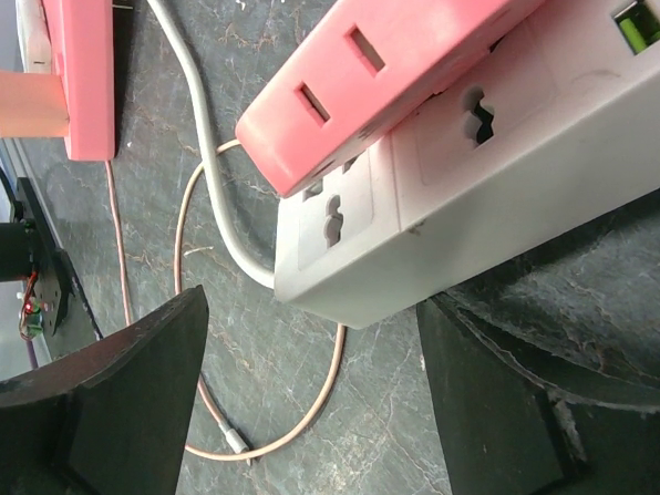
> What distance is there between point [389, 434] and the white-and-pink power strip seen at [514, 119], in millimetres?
I get 128 mm.
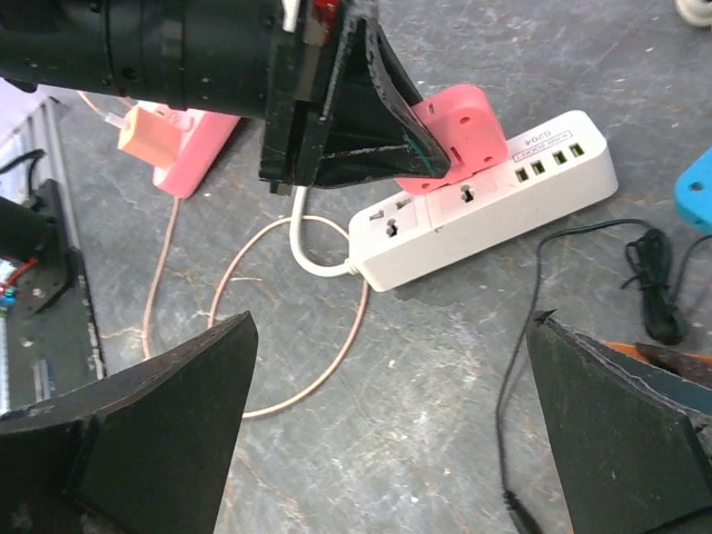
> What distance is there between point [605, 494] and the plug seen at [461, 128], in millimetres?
I get 193 mm.
